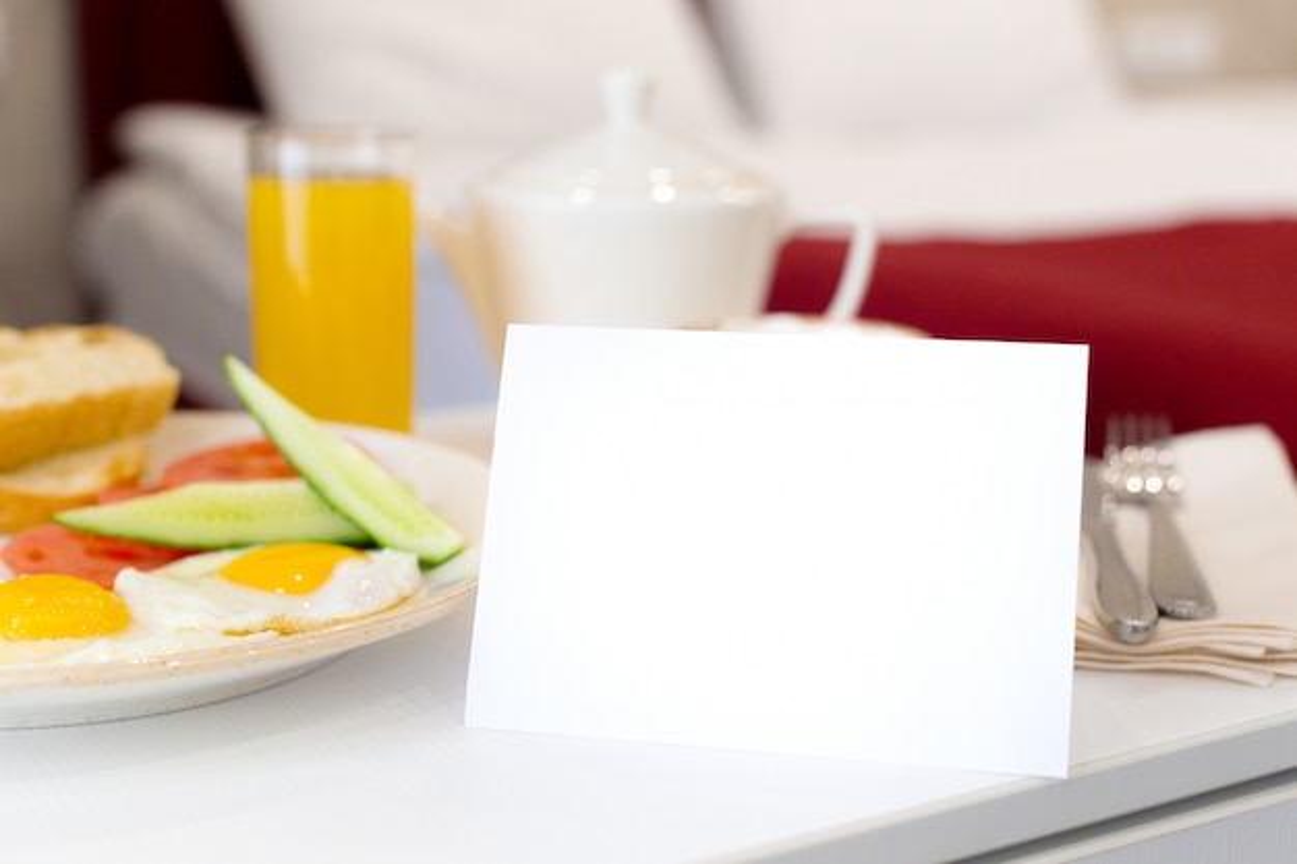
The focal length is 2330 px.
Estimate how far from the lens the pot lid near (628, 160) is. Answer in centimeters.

90.5 centimeters

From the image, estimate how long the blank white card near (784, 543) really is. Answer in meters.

0.165 meters

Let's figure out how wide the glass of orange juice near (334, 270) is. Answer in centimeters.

6.4 centimeters

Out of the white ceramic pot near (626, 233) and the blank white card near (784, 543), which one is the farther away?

The white ceramic pot

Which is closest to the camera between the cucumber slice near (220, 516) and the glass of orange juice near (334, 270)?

The cucumber slice

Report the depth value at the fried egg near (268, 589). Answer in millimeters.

678 millimeters

